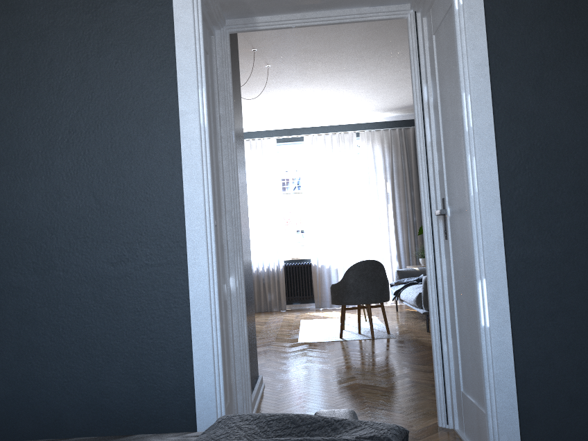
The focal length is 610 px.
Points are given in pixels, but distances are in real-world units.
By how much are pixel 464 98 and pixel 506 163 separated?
0.94 ft

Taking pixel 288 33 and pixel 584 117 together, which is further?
pixel 288 33

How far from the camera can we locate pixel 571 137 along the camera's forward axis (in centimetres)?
232

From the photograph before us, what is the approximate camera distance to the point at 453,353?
3.12 meters

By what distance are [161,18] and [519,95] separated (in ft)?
4.60

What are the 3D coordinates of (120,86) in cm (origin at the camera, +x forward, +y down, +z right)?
(238, -52, -68)

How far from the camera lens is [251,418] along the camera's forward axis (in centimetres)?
118

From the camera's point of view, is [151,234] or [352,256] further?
[352,256]

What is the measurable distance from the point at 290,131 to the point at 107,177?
25.8 feet

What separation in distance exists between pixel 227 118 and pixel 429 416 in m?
1.97

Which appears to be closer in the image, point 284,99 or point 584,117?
point 584,117

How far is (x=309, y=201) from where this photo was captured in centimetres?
984

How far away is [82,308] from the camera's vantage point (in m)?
2.34

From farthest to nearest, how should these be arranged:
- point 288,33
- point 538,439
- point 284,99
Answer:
point 284,99, point 288,33, point 538,439

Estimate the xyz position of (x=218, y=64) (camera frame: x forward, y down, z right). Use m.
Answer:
(3.30, -0.84, -0.41)

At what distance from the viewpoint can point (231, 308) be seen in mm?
3232

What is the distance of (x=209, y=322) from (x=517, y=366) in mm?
1147

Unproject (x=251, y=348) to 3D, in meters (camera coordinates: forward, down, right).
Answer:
(4.03, 0.84, -0.28)

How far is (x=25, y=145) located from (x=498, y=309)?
191 cm

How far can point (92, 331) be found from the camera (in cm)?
234

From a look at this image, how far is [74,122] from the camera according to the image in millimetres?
2377

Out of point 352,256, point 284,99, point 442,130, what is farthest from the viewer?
point 352,256

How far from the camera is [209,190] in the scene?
2.35 meters
